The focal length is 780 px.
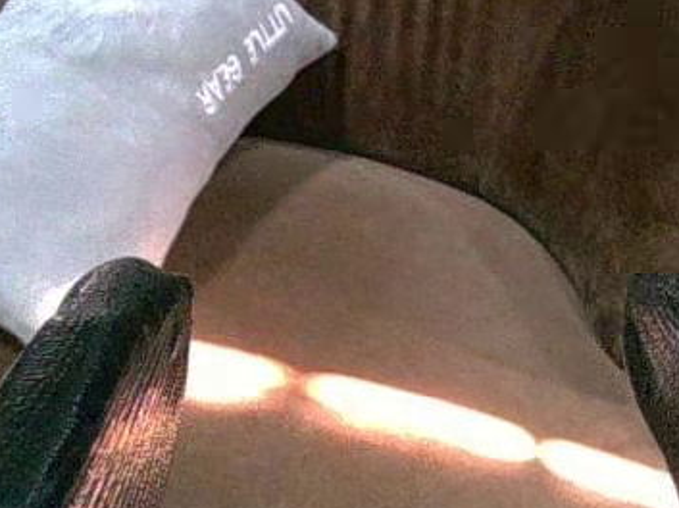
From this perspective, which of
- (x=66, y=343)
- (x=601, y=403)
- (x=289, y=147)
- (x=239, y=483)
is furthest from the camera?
(x=289, y=147)

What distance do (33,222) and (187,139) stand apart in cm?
14.0

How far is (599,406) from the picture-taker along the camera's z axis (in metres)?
0.608

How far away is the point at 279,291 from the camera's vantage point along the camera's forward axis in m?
0.643

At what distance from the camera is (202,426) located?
543mm

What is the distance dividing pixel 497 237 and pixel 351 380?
250mm

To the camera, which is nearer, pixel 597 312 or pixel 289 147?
pixel 597 312

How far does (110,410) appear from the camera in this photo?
70 millimetres

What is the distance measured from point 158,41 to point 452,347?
13.05 inches

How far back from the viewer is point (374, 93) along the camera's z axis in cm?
79.5

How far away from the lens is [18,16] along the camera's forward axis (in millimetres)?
582

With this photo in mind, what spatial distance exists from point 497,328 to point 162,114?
0.319 meters

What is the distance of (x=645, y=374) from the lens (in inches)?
3.94

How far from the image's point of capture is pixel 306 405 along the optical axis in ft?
1.841

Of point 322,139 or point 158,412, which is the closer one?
point 158,412

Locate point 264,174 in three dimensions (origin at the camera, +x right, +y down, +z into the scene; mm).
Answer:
(-75, -80, 785)

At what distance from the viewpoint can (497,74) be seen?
2.411 ft

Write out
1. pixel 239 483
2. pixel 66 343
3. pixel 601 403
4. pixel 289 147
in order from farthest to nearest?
pixel 289 147 → pixel 601 403 → pixel 239 483 → pixel 66 343

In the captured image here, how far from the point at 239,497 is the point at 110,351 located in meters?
0.467

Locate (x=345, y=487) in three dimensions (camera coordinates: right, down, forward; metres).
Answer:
(0.004, 0.155, 0.524)

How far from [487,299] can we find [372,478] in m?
0.214

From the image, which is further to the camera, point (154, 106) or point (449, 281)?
point (449, 281)

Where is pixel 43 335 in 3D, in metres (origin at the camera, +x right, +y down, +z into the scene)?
(-0.030, 0.008, 0.079)
